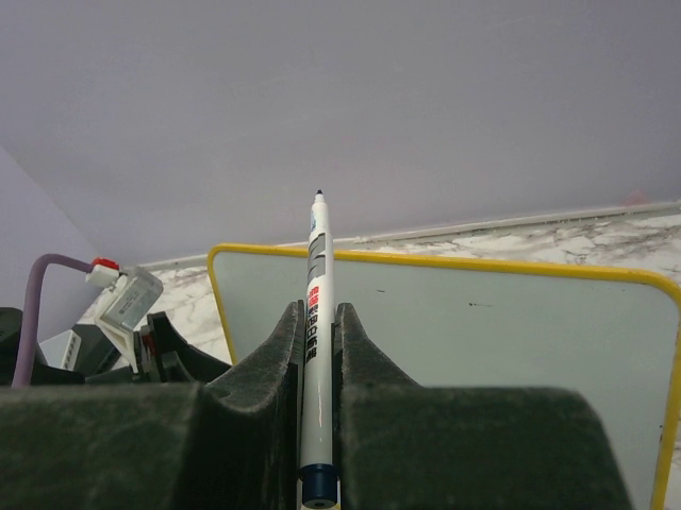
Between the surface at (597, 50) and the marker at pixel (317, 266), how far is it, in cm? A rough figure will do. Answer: The distance is about 54 centimetres.
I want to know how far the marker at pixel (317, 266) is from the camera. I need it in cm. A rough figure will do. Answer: I'd say 15 centimetres.
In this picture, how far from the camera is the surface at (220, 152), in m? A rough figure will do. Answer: 0.71 metres.
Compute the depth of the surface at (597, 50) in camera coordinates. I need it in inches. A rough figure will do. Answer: 20 inches or so.
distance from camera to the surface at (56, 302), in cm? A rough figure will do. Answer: 87 centimetres, roughly.
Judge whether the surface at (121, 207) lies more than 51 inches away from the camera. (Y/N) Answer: N
